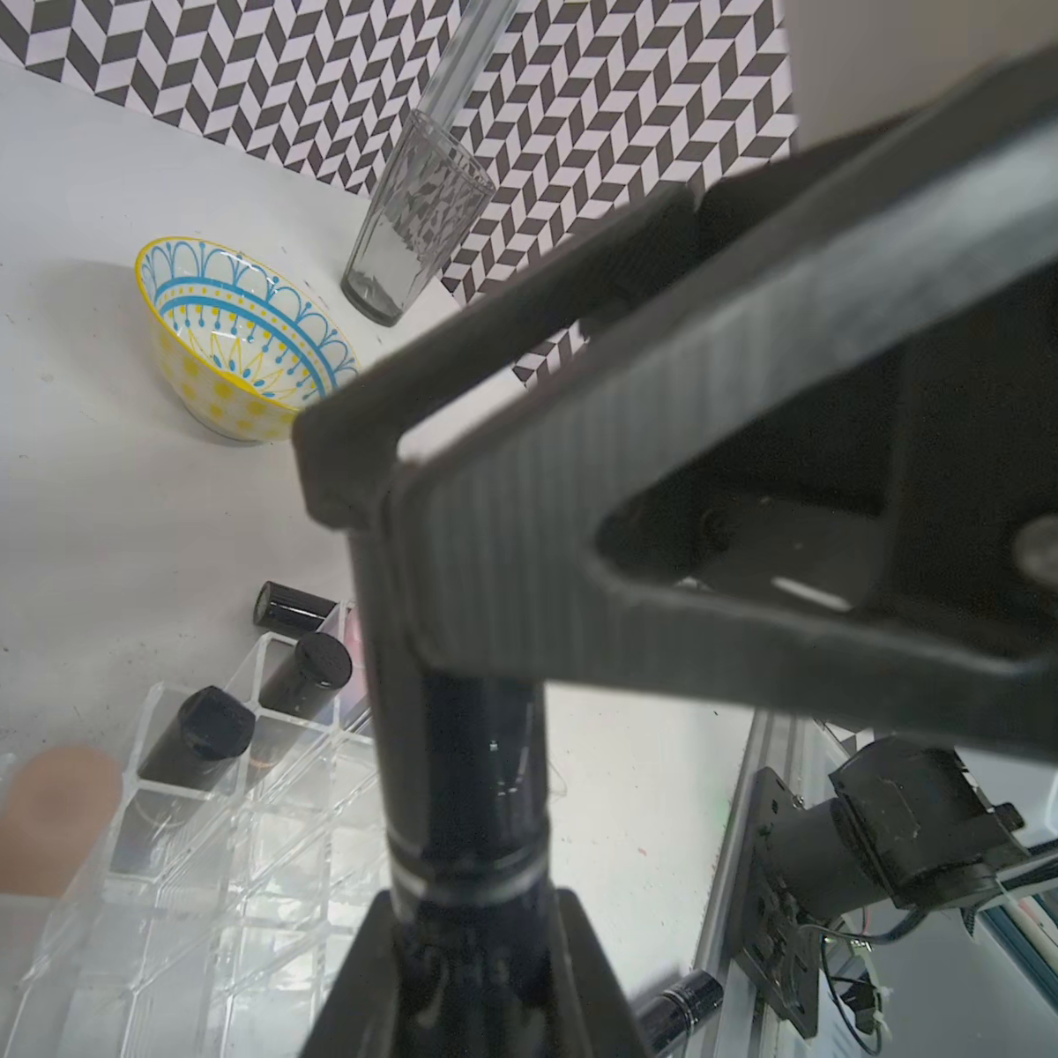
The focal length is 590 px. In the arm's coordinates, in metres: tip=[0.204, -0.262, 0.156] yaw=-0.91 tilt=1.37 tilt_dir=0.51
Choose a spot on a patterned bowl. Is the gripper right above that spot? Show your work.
Patterned bowl: pixel (238, 341)
Going straight down, the gripper lands at: (457, 904)
Error right in the picture: about -0.084 m
Error up in the picture: about 0.319 m
Picture right, in the arm's axes = (cos(yaw), sin(yaw)) = (cos(-0.91), sin(-0.91)) = (0.614, -0.790)
Picture up, in the arm's axes = (-sin(yaw), cos(yaw)) = (0.790, 0.614)
Move = error right * picture right + error up * picture up = -0.084 * (0.614, -0.790) + 0.319 * (0.790, 0.614) = (0.200, 0.262) m
New position = tip + move = (0.204, -0.262) + (0.200, 0.262) = (0.404, 0.000) m
Length of the move = sqrt(0.200^2 + 0.262^2) = 0.330 m
Lined up (within 0.02 m)? 0.330 >= 0.02, so no
